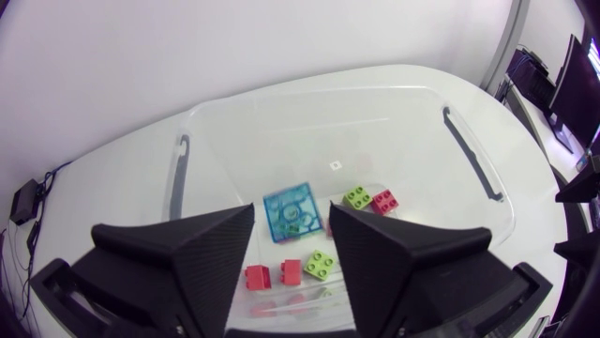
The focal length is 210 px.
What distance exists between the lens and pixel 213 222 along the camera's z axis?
6.4 centimetres

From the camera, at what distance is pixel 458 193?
0.595ft

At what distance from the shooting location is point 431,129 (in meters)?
0.22

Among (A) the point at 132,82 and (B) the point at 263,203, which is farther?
(A) the point at 132,82

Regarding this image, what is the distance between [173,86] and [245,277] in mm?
410

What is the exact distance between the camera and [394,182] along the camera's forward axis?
32.8 cm

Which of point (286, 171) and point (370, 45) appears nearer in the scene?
point (286, 171)

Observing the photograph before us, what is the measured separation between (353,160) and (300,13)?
0.35 m

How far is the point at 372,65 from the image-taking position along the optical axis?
580 mm

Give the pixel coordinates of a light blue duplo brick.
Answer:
[295, 215]

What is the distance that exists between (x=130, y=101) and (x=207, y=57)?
0.21 m

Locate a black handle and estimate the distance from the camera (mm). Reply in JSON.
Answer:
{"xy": [471, 152], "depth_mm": 165}

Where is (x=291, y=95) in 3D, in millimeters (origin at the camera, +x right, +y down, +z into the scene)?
(0, -53, 191)

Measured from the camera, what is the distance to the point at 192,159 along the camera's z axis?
173mm

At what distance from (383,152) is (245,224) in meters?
0.23

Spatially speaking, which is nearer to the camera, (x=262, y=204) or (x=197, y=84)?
(x=262, y=204)

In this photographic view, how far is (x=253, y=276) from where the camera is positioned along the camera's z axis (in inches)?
8.56

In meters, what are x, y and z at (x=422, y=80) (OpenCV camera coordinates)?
(0.399, -0.221, 0.531)

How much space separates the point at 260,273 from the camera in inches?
8.60
